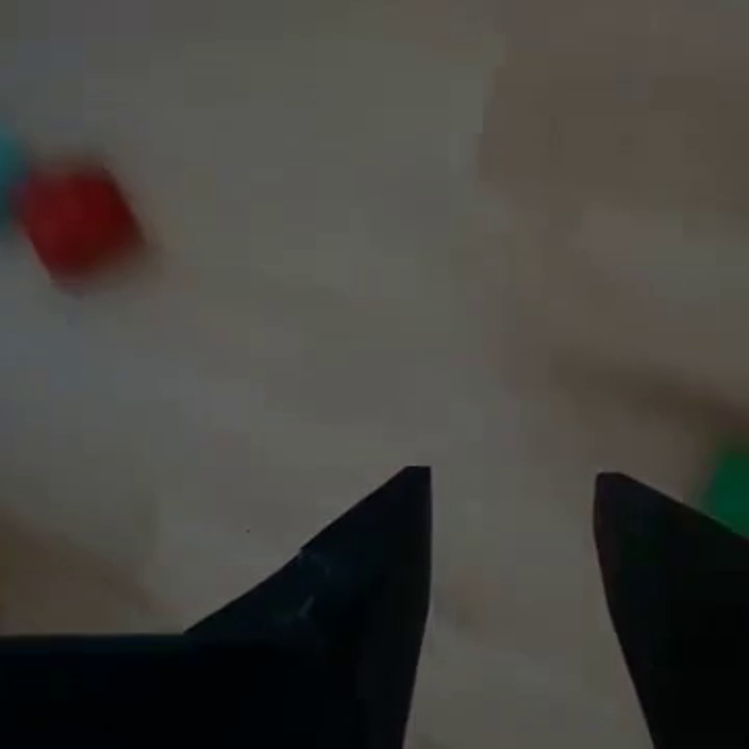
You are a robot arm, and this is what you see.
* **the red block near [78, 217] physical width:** 1.4 inches
